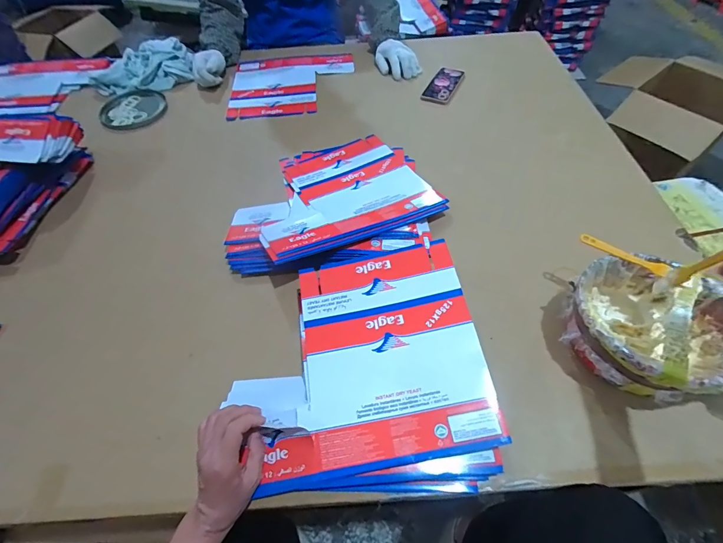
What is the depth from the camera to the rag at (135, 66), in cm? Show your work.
Opposite edges: (90, 77), (192, 63)
True span across the view ≈ 29.2 cm
Apparent span = sqrt((192 - 90)^2 + (77 - 63)^2) = 103 px
Focal length ≈ 350 px
Distance = focal length * true span / apparent span = 350 * 29.2 / 103 = 99.2 cm
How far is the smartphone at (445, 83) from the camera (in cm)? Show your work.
Opposite edges: (453, 68), (432, 102)
True span across the view ≈ 10.7 cm
Apparent span = sqrt((453 - 432)^2 + (102 - 68)^2) = 40 px
Distance = focal length * true span / apparent span = 350 * 10.7 / 40 = 93.6 cm
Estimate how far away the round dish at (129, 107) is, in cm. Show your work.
Opposite edges: (99, 120), (166, 101)
True span across the view ≈ 18.8 cm
Apparent span = sqrt((166 - 99)^2 + (120 - 101)^2) = 70 px
Distance = focal length * true span / apparent span = 350 * 18.8 / 70 = 94.0 cm
